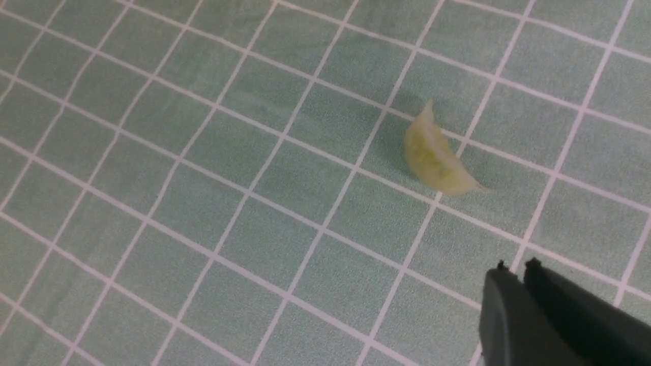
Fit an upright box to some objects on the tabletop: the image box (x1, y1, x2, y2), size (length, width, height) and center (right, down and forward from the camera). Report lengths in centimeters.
yellow lemon wedge: [404, 100, 489, 196], [5.5, 2.7, 2.3], [5.7, -1.4, 24.2] cm

